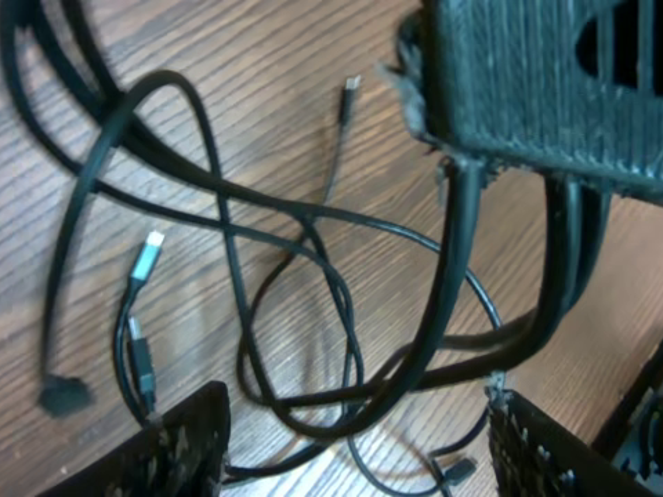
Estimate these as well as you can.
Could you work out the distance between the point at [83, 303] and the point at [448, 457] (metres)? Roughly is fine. 0.27 m
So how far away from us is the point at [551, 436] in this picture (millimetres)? 68 mm
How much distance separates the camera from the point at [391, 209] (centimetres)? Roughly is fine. 33 cm
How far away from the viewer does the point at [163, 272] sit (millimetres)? 268 mm
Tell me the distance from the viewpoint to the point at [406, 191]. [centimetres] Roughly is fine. 34 cm
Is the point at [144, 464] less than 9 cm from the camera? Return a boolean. true
